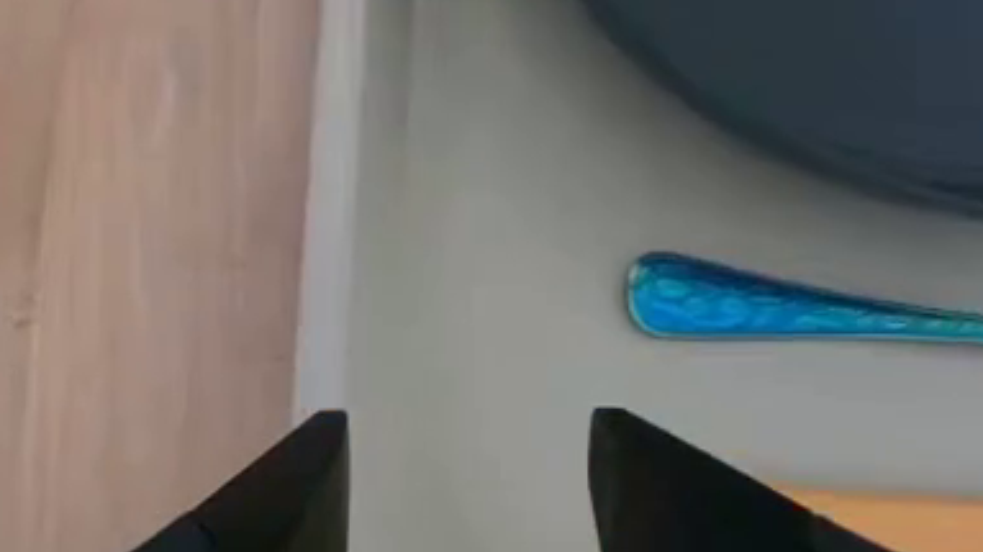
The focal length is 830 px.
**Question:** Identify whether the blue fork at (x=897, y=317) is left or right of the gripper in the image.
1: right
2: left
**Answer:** 1

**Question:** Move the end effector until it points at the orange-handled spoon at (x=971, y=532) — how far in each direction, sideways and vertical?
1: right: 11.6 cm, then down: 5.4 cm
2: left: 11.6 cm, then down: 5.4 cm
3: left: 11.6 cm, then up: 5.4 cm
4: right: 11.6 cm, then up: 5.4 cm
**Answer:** 1

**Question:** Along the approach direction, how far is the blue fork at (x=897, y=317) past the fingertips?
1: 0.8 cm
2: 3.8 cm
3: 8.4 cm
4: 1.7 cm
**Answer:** 3

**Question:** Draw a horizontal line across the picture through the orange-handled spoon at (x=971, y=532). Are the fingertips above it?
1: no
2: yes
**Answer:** 2

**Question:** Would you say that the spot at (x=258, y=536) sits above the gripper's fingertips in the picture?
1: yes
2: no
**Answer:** 2

